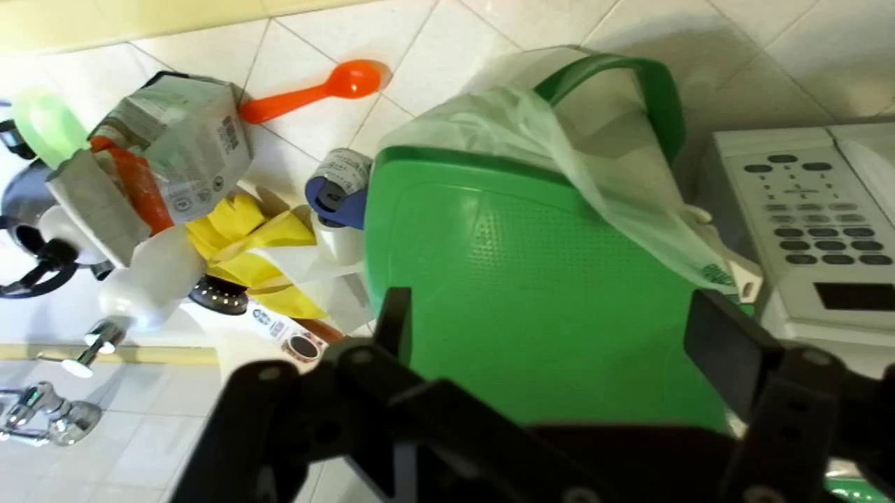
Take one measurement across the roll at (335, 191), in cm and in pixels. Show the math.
Real span ≈ 7.8 cm
Endpoints: (331, 226), (342, 148)
Apparent span = √((342 - 331)² + (226 - 148)²) = 79 px
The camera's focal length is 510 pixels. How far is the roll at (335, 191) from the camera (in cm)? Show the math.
Distance = focal length · real span / apparent span = 510 · 7.8 / 79 = 50.4 cm
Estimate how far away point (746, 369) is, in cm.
12.9
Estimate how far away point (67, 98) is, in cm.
52.8
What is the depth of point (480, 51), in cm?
42.1
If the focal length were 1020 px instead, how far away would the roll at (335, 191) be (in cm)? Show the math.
Distance = focal length · real span / apparent span = 1020 · 7.8 / 79 = 100.7 cm
